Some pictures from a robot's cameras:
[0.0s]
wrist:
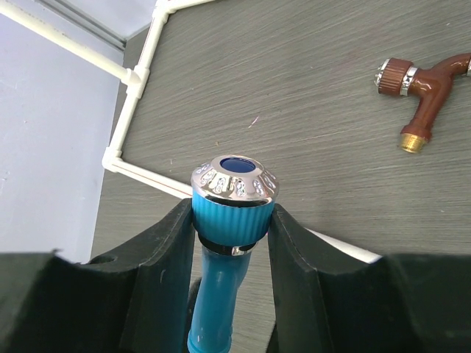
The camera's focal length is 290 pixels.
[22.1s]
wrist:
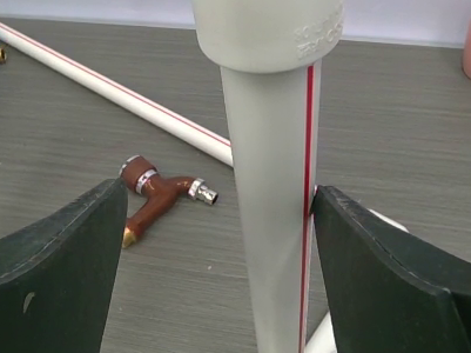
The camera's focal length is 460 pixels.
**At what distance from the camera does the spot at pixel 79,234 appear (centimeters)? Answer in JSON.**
{"answer_cm": 10.6}

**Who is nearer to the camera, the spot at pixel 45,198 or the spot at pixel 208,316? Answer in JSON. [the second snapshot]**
{"answer": "spot at pixel 208,316"}

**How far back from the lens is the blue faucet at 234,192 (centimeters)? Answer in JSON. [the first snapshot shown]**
{"answer_cm": 11.5}

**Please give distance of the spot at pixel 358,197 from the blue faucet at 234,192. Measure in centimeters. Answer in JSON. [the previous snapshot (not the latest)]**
{"answer_cm": 25.1}

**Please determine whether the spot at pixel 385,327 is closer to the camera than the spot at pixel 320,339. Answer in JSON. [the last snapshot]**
{"answer": true}

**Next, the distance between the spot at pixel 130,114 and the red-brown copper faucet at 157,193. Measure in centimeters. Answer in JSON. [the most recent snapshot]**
{"answer_cm": 16.4}

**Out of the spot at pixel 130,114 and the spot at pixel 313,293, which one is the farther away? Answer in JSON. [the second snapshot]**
{"answer": "spot at pixel 130,114"}

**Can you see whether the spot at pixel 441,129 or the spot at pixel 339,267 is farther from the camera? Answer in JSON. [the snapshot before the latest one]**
{"answer": "spot at pixel 441,129"}

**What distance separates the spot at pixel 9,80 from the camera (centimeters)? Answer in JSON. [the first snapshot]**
{"answer_cm": 60.7}

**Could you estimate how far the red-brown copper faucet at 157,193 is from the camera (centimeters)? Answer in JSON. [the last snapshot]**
{"answer_cm": 49.1}

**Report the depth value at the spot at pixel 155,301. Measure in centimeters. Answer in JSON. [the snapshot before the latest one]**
{"answer_cm": 7.7}

